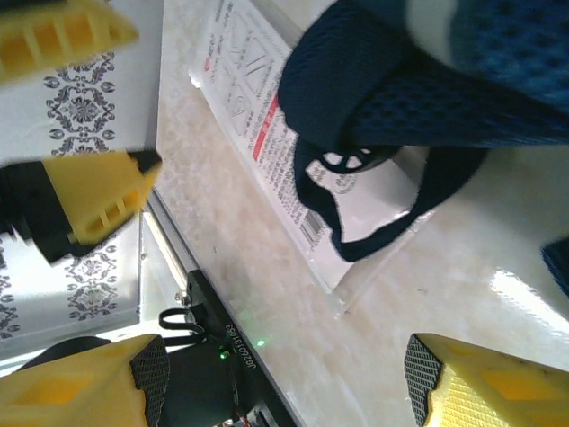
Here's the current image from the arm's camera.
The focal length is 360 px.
The surface at column 378, row 273 appears at a camera distance of 15.6 cm.
The z-distance from the camera to the surface at column 438, row 369 is 7.5 cm.
Of the surface at column 184, row 361 and the surface at column 118, row 383, the shallower in depth is the surface at column 118, row 383.
From the viewpoint of this photo, the surface at column 428, row 119 is 7.8 cm away.
The distance between the lens and the surface at column 251, row 233 is 24.9 cm.
Going straight from the surface at column 438, row 369 to the surface at column 184, row 361 covers 22.3 cm.
Measured from the camera, the surface at column 262, row 155 is 21.5 cm away.
A string stretched from the surface at column 262, row 155 to the surface at column 118, row 383 would measure 16.3 cm.
